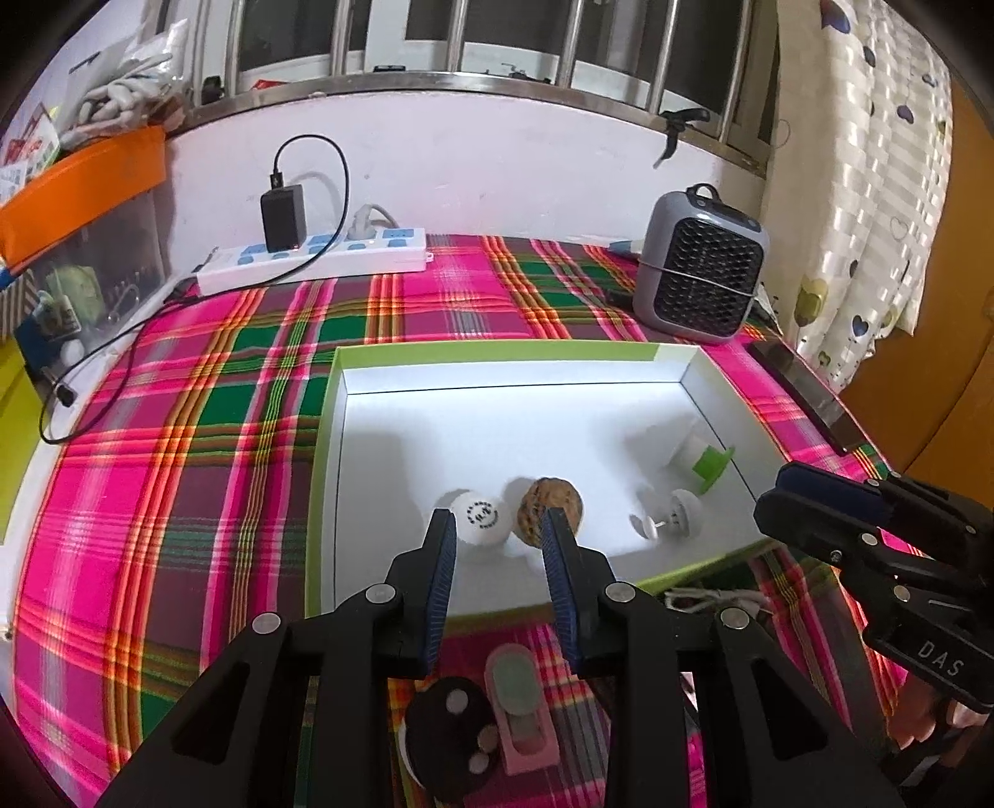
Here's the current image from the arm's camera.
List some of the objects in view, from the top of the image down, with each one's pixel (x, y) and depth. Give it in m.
black power adapter: [282, 212]; 0.288 m
white power strip: [391, 250]; 0.329 m
gray portable fan heater: [702, 257]; 0.264 m
white shallow box: [405, 430]; 0.201 m
white plastic knob: [684, 519]; 0.158 m
white ball: [482, 520]; 0.149 m

